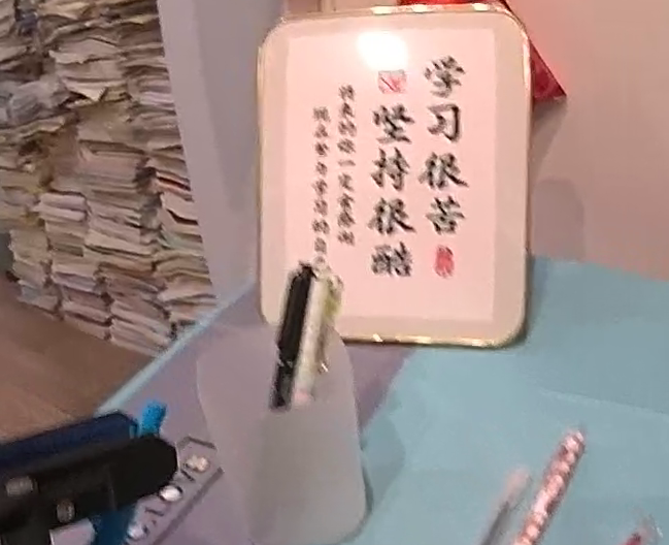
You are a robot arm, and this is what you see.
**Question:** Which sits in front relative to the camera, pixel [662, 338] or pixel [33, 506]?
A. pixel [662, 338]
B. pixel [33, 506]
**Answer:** B

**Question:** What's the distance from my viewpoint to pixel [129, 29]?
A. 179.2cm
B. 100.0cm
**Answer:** B

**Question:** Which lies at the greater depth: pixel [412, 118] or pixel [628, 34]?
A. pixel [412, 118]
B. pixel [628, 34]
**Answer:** B

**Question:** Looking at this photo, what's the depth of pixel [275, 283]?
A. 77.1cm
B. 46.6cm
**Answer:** B

